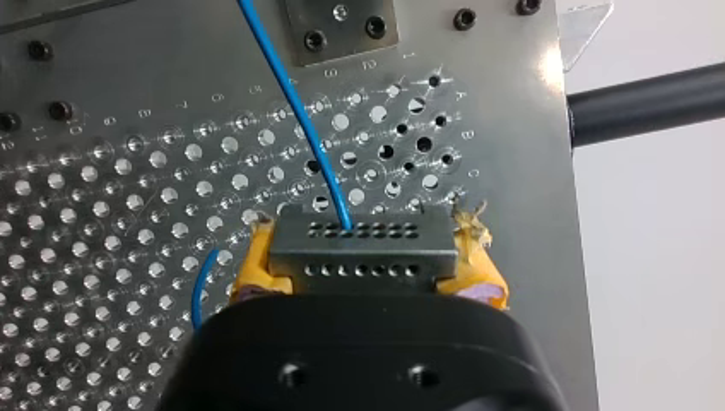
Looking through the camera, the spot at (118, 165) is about 28 centimetres away.
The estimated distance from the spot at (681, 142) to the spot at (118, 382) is 36 centimetres.
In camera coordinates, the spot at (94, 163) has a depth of 28 centimetres.
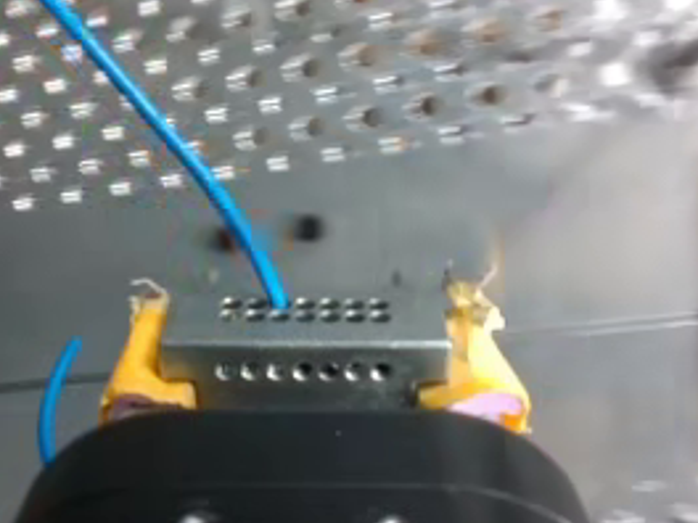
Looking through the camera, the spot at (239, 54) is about 28 centimetres away.
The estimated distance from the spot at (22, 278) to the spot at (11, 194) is 3 centimetres.
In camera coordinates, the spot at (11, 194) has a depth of 30 centimetres.
